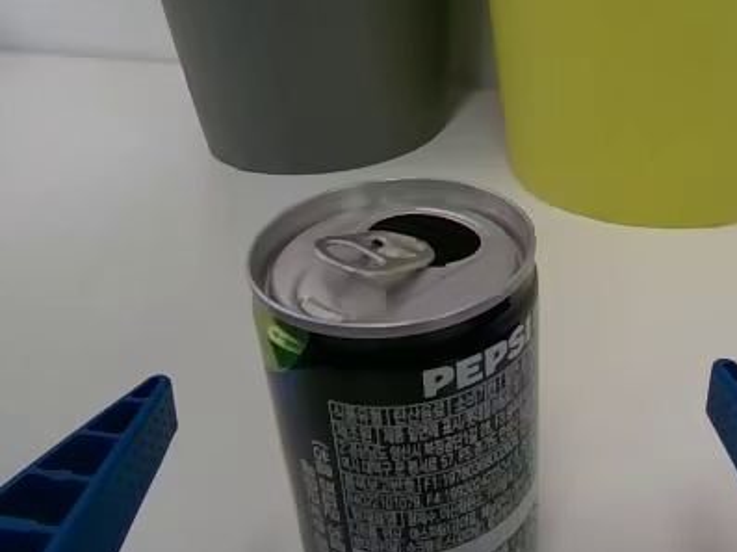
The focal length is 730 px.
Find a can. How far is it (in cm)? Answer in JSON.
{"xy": [400, 359], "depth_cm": 11.2}
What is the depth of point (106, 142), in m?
0.484
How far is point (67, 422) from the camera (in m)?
0.242
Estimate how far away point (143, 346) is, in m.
0.278
